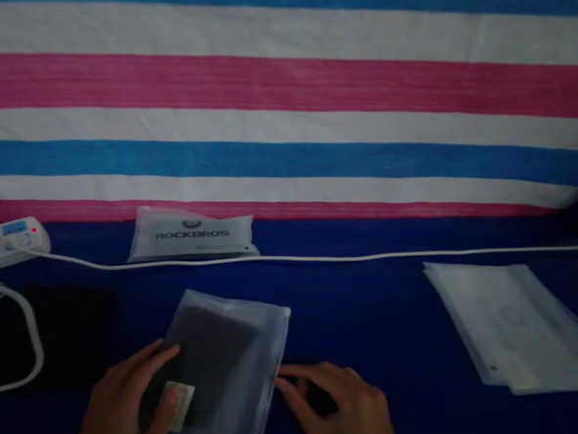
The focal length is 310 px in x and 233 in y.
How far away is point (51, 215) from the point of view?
47.4 centimetres

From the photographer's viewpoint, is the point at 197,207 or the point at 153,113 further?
the point at 197,207

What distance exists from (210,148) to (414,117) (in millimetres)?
283

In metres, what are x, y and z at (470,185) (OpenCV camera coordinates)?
(0.282, -0.063, 0.571)

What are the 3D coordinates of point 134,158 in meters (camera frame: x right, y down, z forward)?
(-0.230, -0.117, 0.438)

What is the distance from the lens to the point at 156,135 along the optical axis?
41.6 cm

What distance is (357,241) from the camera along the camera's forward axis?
607 mm

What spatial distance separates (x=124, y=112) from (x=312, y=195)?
1.073 feet

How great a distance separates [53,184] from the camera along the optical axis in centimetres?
43.7

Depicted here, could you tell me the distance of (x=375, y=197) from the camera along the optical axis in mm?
566

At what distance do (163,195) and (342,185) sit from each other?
0.972 feet

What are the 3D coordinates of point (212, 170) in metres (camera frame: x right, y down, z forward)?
(-0.121, -0.095, 0.481)

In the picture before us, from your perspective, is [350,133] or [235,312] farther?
[350,133]

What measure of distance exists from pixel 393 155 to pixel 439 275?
23.7cm

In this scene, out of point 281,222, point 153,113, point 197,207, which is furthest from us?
point 281,222

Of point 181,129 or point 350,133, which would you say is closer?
point 181,129

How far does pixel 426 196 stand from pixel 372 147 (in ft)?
0.523

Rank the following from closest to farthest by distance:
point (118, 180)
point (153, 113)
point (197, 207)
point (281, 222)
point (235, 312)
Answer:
1. point (235, 312)
2. point (153, 113)
3. point (118, 180)
4. point (197, 207)
5. point (281, 222)

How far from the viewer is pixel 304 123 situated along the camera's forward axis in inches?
17.82

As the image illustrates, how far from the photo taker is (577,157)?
546 millimetres

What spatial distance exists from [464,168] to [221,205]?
0.386m

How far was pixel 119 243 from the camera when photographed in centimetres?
49.1

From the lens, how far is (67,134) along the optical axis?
0.388 m
